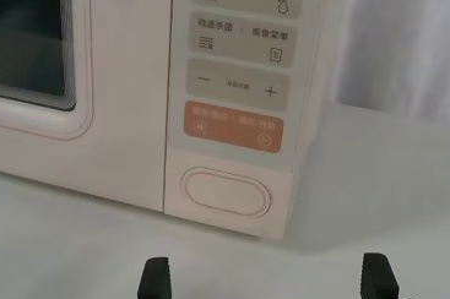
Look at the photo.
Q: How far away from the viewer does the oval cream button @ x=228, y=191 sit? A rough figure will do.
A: The camera is 30 cm from the oval cream button @ x=228, y=191.
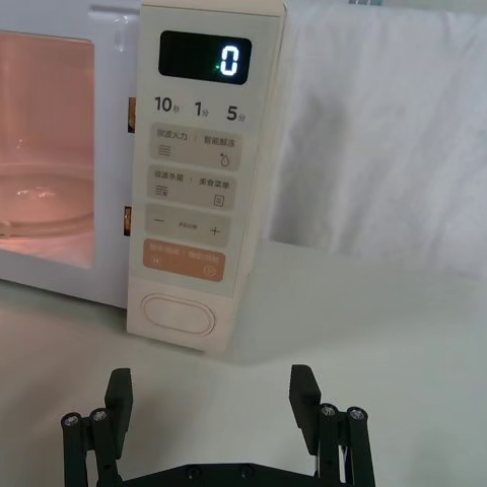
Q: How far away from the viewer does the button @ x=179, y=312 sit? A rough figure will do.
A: The camera is 30 cm from the button @ x=179, y=312.
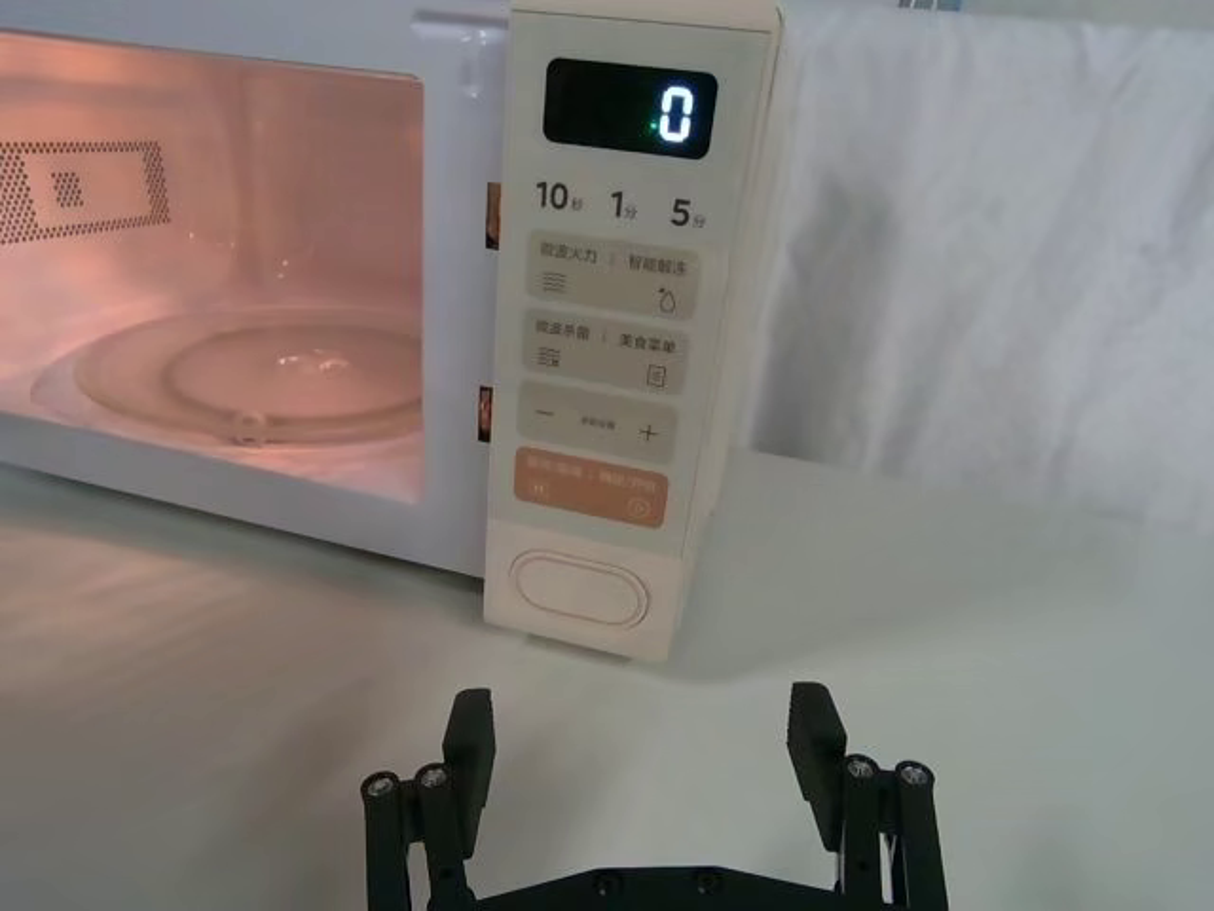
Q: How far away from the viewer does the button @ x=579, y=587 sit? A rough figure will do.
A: The camera is 30 cm from the button @ x=579, y=587.
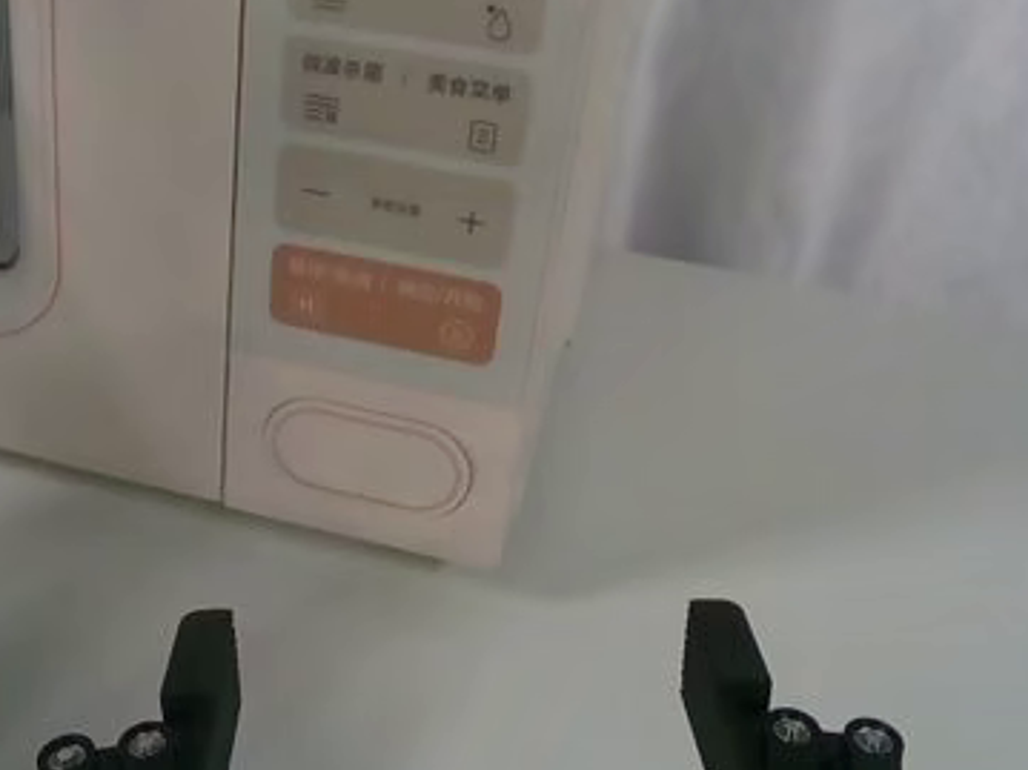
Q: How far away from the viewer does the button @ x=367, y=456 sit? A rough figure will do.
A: The camera is 31 cm from the button @ x=367, y=456.
